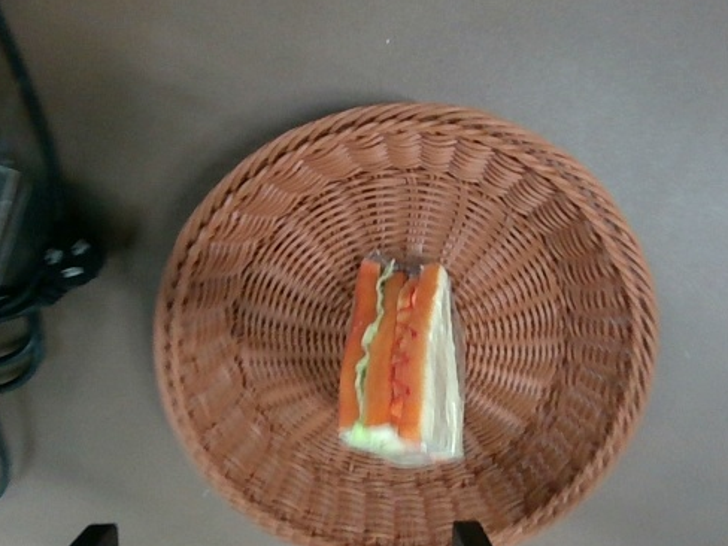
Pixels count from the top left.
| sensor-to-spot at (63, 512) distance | 0.429 m |
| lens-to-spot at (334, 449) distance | 0.399 m |
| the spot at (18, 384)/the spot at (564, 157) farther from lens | the spot at (18, 384) |
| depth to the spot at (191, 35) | 0.344 m |
